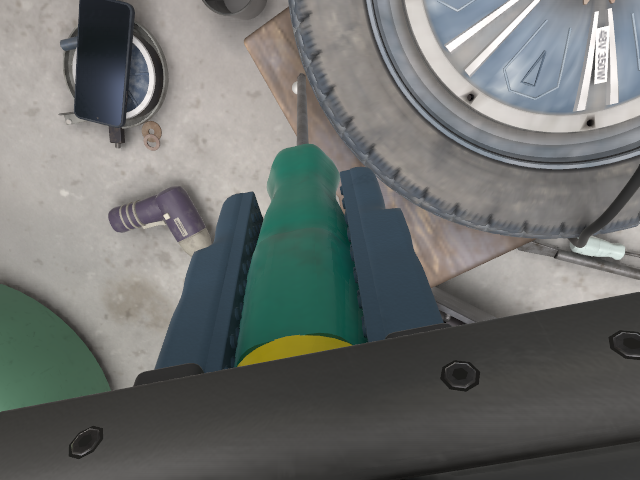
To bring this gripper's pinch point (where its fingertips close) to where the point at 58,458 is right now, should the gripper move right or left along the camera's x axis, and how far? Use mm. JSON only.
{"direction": "left", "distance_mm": 29}

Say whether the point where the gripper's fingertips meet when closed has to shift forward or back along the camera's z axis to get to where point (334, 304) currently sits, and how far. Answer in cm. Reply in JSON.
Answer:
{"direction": "back", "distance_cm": 6.2}

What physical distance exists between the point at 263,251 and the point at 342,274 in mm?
20

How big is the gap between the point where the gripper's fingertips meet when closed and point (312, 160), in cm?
1.6

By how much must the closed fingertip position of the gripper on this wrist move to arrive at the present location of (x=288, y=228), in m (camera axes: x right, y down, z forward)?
(-0.003, 0.008, -0.035)

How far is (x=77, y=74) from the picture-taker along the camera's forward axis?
2.216 feet

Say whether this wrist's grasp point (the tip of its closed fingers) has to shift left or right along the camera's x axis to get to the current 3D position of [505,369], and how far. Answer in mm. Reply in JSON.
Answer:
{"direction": "right", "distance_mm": 28}

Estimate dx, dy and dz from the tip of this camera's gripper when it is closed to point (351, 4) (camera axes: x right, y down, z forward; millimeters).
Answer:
(26, -147, 160)

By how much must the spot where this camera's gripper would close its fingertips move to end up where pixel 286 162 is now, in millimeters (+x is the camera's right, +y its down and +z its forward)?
(-6, -15, 5)

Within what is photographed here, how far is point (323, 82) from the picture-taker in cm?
33.3

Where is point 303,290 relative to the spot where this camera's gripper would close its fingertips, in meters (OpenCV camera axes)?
(0.002, 0.021, -0.059)

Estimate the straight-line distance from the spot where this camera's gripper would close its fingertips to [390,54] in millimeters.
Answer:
222

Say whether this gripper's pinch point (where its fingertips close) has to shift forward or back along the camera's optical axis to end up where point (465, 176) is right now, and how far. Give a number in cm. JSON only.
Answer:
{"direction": "forward", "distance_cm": 17.9}

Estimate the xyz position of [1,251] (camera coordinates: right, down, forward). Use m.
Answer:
(-0.571, 0.021, 0.836)

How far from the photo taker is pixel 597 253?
664 millimetres

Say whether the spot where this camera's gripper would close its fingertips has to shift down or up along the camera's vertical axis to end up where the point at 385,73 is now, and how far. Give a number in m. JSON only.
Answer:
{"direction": "up", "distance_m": 0.106}

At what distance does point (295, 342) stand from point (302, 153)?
0.09 metres

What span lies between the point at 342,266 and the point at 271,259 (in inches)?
0.63

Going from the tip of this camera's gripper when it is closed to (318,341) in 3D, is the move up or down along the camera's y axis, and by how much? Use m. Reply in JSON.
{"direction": "down", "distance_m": 0.029}

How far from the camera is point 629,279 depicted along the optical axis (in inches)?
27.19
